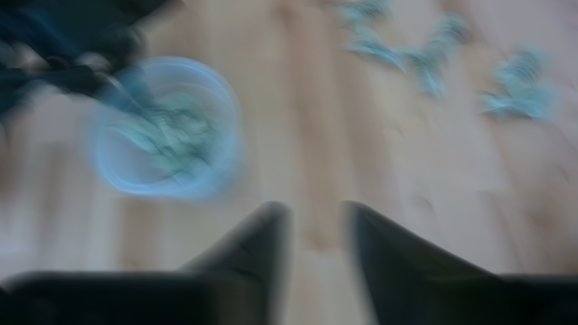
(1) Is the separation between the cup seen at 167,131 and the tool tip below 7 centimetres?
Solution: no
